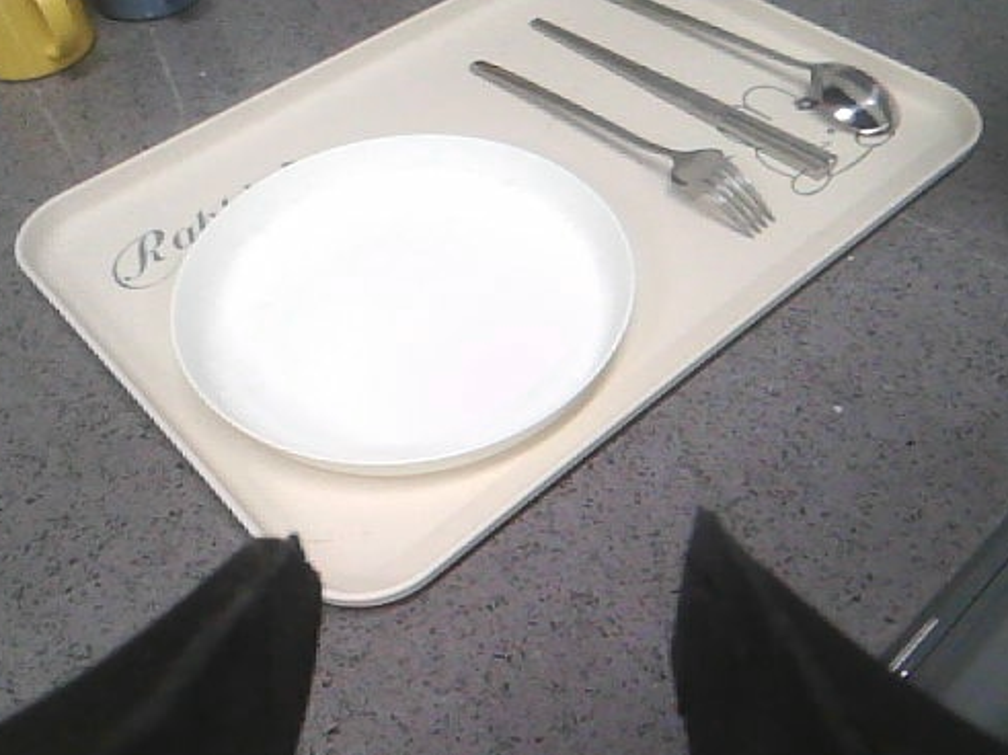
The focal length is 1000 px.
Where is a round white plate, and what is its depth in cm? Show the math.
Pixel: (405, 300)
Edge pixels: (173, 303), (631, 303)
Span in pixels = 631 - 173 = 458 px
True span ≈ 18.1 cm
Depth = focal length * true span / span in pixels = 1000 * 18.1 / 458 = 39.5 cm
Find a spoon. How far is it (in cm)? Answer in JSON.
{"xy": [844, 95], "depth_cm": 48.4}
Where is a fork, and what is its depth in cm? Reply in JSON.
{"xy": [703, 173], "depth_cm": 45.2}
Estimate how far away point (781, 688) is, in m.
0.091
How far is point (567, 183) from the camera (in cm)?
43.3
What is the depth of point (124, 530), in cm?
35.8
